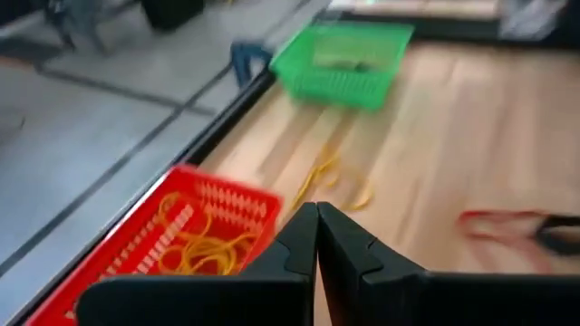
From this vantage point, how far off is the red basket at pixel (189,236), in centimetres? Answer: 26.6
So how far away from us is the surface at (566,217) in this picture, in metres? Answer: 0.218
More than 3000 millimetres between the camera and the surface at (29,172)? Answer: No.
